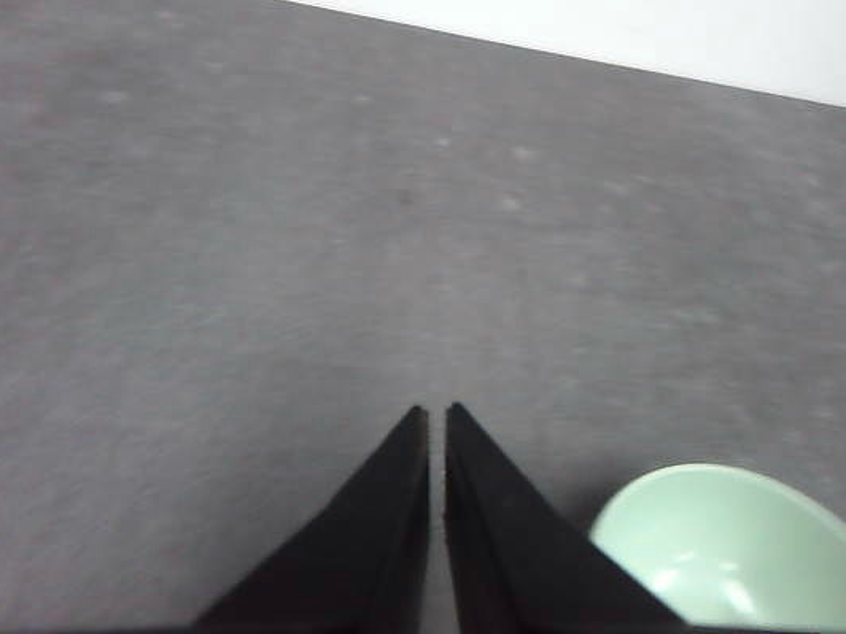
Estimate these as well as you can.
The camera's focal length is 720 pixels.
For pointing at the green bowl at (x=752, y=556), the required shift in the wrist image is down.
In the photo, the green bowl at (x=752, y=556) is found to the right of the gripper.
Looking down the gripper's axis, the fingertips are behind the green bowl at (x=752, y=556) by 146 mm.
